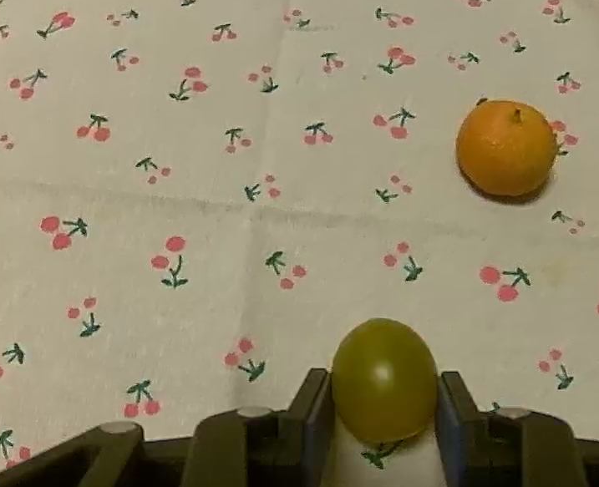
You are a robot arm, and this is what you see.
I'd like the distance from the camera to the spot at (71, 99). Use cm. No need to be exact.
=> 23cm.
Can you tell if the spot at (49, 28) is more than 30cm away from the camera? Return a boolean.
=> false
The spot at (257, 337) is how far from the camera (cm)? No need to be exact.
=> About 19cm.
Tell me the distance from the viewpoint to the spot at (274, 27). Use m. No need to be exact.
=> Roughly 0.26m.
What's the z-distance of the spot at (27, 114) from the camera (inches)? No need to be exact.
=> About 9in from the camera.
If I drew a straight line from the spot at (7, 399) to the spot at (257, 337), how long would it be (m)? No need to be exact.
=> Close to 0.08m.
